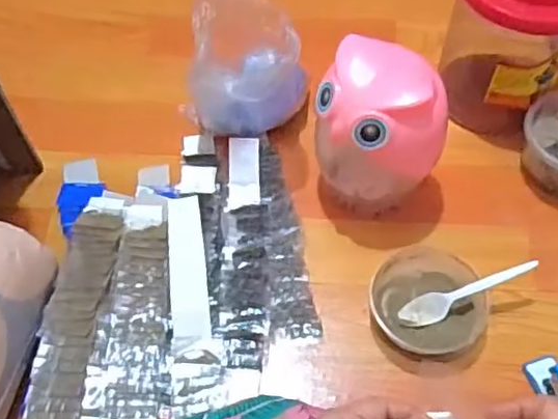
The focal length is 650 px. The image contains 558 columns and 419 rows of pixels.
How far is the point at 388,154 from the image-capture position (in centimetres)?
60.9

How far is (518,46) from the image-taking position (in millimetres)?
752

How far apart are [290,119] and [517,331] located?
346 mm

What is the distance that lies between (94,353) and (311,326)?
0.211 metres

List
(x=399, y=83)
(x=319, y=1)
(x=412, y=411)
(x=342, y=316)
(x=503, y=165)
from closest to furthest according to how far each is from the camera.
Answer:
(x=412, y=411) < (x=399, y=83) < (x=342, y=316) < (x=503, y=165) < (x=319, y=1)

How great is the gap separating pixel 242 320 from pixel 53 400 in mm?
188

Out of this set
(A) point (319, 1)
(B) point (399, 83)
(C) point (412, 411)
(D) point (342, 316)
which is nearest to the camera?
(C) point (412, 411)

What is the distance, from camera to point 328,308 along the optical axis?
66.6 cm

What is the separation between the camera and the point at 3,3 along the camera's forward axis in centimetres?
92.7

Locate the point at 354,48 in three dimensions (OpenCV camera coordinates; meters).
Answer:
(0.071, -0.150, 0.612)

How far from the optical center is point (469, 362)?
63.3cm

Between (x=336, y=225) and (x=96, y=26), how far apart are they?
1.573 feet

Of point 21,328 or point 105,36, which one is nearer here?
point 21,328

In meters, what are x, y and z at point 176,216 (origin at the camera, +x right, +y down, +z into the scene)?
(-0.108, 0.008, 0.687)

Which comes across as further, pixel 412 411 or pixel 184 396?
pixel 184 396

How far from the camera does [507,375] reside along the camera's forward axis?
2.049ft

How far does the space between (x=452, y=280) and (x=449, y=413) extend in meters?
0.138

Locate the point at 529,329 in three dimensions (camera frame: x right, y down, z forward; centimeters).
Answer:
(25.4, 12.1, 64.6)

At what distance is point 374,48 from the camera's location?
0.611 meters

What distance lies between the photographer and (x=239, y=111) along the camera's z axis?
71.2 centimetres

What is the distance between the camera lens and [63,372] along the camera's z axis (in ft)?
1.955

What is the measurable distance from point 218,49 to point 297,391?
36.9 cm
